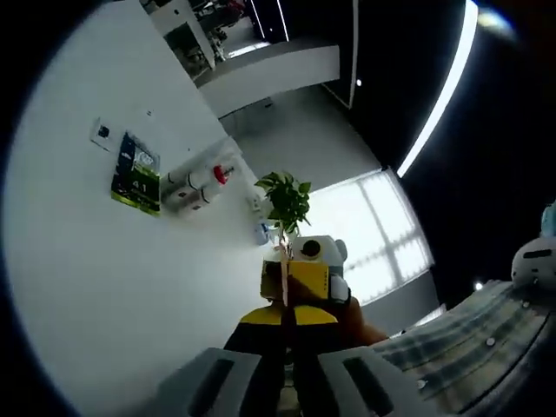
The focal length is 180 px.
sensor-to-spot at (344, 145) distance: 8.7 ft.
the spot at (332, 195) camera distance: 8.4 ft.
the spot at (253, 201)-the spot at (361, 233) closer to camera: The spot at (253, 201).
